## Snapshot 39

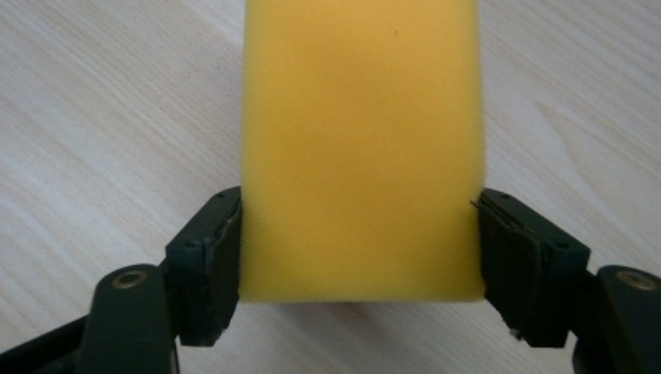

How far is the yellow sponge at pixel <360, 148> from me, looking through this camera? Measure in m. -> 0.092
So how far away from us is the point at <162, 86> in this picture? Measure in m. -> 0.149
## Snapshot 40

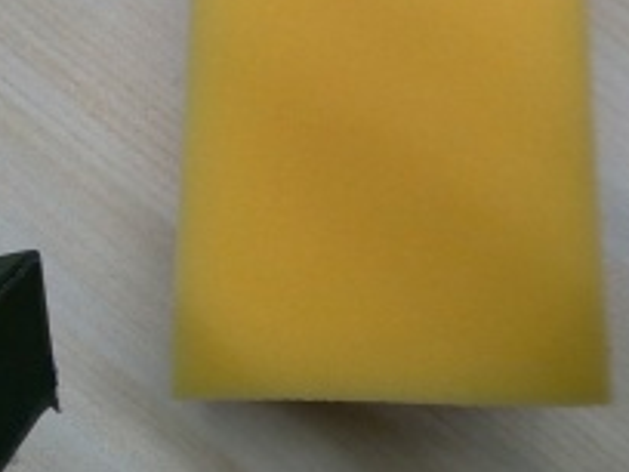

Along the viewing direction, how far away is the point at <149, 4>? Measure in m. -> 0.144
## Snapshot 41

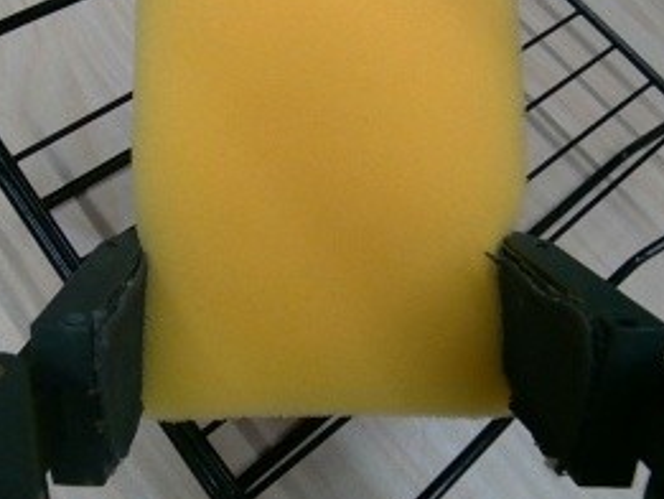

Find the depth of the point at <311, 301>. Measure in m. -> 0.093
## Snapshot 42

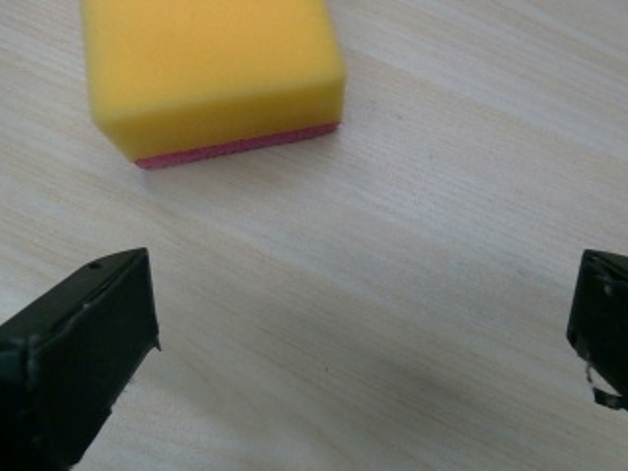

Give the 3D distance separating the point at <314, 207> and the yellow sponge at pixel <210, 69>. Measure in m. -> 0.052
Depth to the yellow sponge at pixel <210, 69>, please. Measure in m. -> 0.115
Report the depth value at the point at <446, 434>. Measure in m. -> 0.124
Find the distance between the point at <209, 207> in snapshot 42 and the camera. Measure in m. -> 0.140
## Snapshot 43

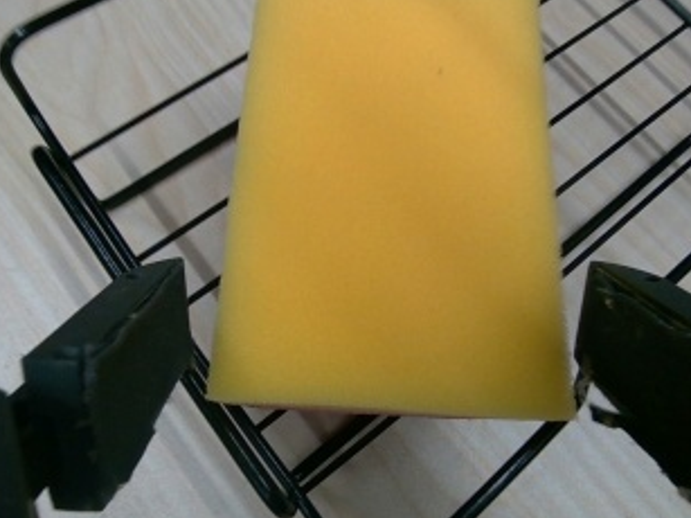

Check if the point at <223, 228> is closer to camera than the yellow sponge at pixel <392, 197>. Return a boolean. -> False
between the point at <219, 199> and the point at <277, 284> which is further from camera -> point at <219, 199>
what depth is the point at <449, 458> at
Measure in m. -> 0.150
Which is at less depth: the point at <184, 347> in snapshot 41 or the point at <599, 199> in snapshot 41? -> point at <184, 347> in snapshot 41
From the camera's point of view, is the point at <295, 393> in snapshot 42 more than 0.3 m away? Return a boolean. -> False
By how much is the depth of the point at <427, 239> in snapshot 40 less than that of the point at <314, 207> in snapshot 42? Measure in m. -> 0.038
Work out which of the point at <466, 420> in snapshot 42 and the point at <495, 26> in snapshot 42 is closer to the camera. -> point at <466, 420> in snapshot 42
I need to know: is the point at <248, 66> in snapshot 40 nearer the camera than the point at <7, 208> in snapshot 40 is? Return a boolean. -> True
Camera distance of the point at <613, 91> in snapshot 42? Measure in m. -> 0.152
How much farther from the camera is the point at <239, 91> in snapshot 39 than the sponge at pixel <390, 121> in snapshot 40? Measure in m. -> 0.046
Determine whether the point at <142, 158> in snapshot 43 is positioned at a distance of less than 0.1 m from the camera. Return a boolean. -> False
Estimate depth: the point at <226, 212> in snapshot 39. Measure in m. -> 0.082
